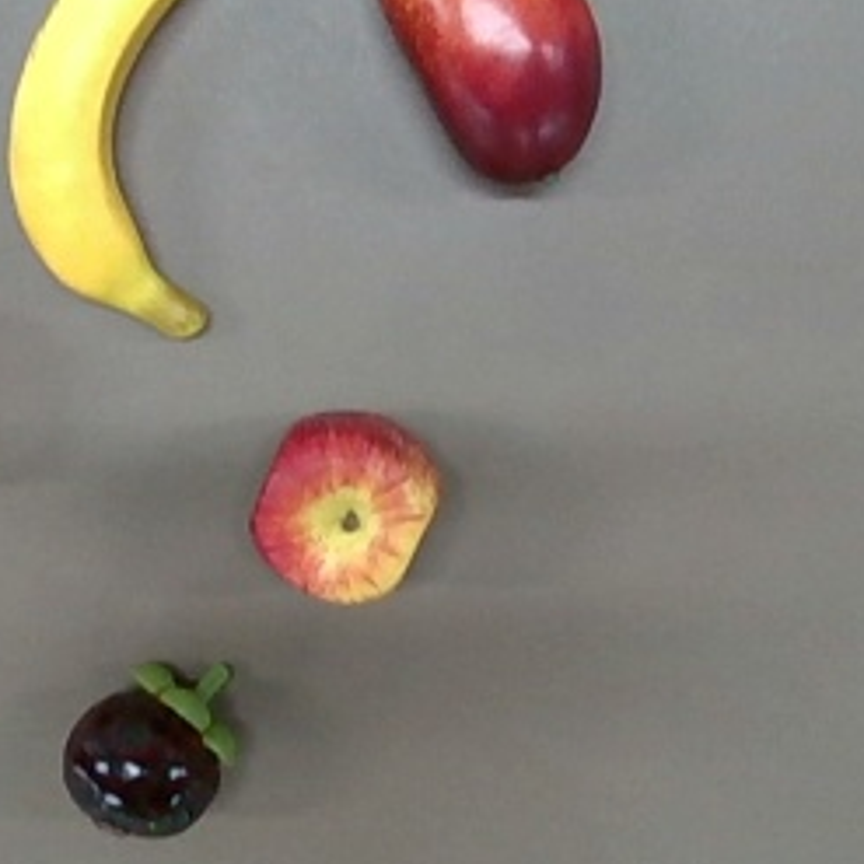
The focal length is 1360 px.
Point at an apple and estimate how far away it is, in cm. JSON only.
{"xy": [351, 487], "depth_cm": 48.5}
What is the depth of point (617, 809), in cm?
56.6
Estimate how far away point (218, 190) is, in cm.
52.0
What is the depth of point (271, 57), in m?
0.509
